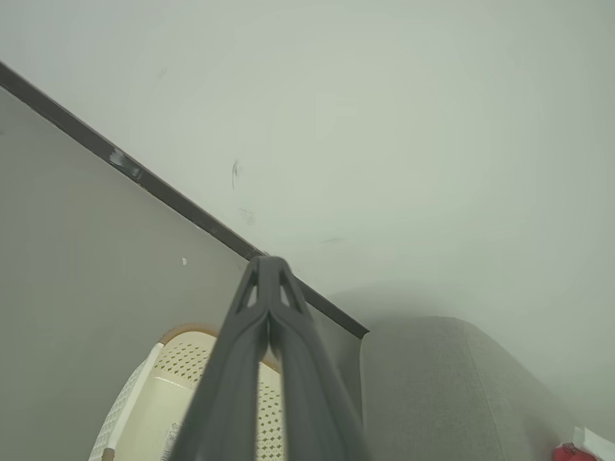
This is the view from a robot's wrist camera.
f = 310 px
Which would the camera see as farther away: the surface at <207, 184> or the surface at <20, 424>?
surface at <207, 184>
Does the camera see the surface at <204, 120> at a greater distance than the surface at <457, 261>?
No.
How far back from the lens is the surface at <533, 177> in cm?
56.9
